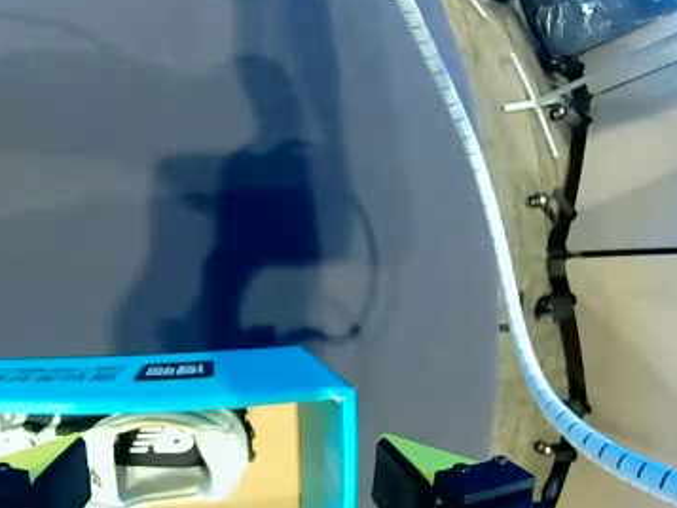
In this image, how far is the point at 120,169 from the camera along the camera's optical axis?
32.2 cm

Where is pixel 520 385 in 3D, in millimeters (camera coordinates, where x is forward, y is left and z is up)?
(1435, -758, -490)

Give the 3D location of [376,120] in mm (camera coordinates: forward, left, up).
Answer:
(402, -44, 138)

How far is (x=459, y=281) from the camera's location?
1.377 ft

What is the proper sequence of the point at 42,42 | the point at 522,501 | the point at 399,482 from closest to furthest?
the point at 522,501 < the point at 399,482 < the point at 42,42

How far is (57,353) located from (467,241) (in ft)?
1.413

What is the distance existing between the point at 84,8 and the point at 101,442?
0.436 meters

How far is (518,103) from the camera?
1.498m

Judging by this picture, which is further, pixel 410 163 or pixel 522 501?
pixel 410 163

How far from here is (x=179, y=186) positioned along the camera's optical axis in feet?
1.109

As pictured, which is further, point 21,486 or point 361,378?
point 361,378

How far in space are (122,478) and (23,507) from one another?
0.869ft

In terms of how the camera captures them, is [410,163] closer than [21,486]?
No

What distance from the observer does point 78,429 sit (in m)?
0.225

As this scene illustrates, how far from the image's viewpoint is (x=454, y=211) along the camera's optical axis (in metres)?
0.423

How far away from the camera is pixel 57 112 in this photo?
0.305m

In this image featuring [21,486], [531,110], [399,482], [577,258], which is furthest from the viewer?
[531,110]

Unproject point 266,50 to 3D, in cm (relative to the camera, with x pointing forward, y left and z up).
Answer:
(37.2, 6.2, 21.1)

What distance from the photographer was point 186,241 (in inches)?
13.27

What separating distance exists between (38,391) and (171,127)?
0.258 metres

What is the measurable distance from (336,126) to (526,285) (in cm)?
132.6

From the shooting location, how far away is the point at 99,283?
0.310m

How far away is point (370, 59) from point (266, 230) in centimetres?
22.5
